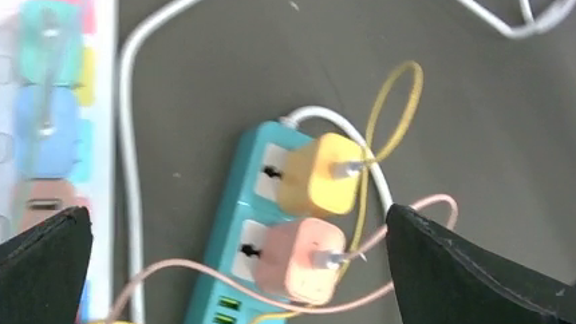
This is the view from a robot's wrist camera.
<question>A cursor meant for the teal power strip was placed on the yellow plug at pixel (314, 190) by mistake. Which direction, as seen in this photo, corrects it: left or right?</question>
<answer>left</answer>
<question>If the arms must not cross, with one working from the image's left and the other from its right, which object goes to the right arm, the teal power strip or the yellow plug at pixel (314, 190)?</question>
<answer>the yellow plug</answer>
